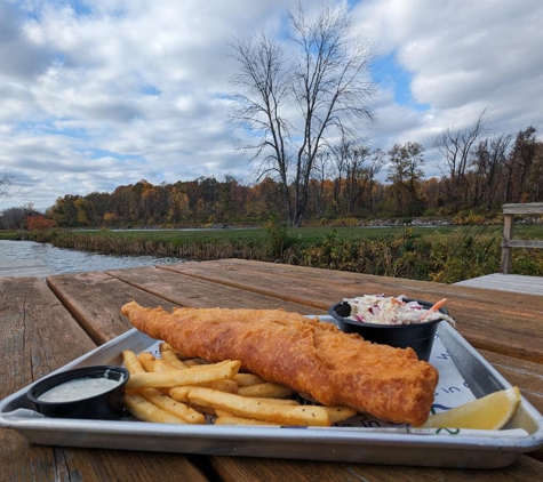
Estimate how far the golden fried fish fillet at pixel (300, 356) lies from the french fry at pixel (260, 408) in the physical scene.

1.6 inches

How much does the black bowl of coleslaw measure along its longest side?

3.3 inches

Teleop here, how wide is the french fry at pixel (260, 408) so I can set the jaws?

0.4 inches

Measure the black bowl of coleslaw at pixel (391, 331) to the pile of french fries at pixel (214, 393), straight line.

5.7 inches

